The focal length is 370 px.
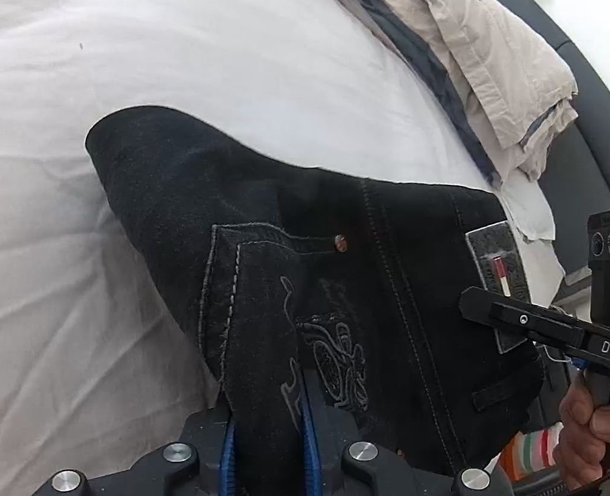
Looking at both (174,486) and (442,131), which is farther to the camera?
(442,131)

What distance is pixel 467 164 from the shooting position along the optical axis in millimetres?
1004

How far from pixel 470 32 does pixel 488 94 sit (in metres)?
0.21

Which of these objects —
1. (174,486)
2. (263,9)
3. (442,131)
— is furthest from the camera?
(442,131)

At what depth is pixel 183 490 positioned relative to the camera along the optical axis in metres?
0.06

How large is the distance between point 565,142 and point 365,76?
1350mm

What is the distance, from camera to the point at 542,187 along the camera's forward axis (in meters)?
1.52

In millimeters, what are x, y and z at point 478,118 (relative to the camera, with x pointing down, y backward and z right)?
(-438, -1071, 577)

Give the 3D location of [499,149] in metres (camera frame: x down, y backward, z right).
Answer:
(-0.340, -1.076, 0.647)

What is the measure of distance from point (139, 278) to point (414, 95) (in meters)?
0.95

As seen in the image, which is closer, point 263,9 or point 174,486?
point 174,486

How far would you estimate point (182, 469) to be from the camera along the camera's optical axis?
0.07m

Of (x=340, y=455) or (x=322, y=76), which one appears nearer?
(x=340, y=455)

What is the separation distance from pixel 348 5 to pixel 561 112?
854 mm

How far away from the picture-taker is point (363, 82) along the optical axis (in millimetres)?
655

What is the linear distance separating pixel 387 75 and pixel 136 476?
0.94 metres

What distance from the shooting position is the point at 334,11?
2.690ft

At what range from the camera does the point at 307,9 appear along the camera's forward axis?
673 millimetres

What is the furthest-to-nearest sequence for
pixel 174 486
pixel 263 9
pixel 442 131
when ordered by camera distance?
1. pixel 442 131
2. pixel 263 9
3. pixel 174 486

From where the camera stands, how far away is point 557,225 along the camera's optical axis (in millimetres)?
1503

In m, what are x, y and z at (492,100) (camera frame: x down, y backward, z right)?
(-0.478, -0.992, 0.596)

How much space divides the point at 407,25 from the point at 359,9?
16.7 centimetres

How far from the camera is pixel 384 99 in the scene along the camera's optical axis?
693 millimetres
